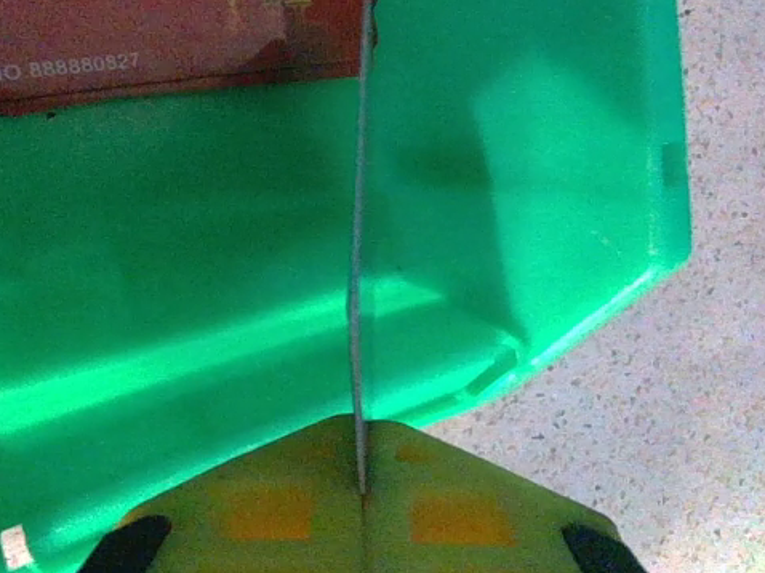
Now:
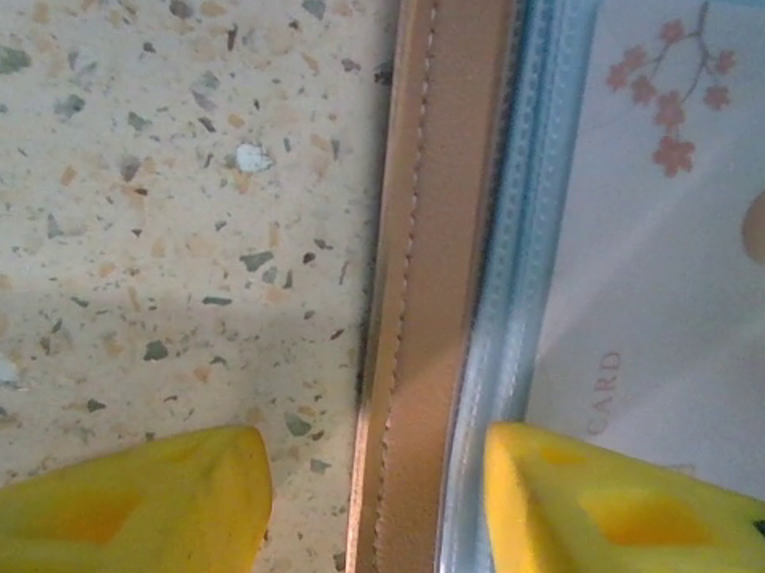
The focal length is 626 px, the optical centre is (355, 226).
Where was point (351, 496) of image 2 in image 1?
out of view
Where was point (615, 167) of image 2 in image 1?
out of view
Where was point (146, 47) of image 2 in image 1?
out of view
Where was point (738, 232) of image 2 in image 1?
out of view
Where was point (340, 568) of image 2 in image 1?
out of view
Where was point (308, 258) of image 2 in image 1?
out of view
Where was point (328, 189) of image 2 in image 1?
out of view
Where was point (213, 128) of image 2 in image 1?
out of view
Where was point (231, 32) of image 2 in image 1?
out of view
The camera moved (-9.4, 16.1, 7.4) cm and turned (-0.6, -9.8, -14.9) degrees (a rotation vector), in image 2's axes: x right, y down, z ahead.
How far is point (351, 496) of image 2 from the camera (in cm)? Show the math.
In image 1: out of view, so can't triangulate
Depth by eye ≈ 9.4 cm
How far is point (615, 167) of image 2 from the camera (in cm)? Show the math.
In image 1: out of view, so can't triangulate
Depth by eye ≈ 8.2 cm
